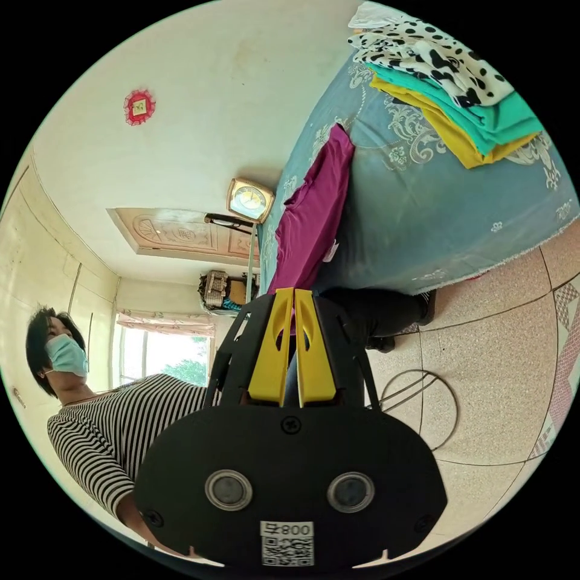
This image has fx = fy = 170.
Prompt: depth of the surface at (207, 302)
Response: 2.6 meters.

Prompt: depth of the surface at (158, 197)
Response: 1.2 meters.

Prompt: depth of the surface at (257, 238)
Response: 1.5 meters.

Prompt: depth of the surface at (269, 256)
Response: 1.2 meters.

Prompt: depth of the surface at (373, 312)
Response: 0.4 meters.

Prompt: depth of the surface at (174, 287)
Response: 3.1 meters.

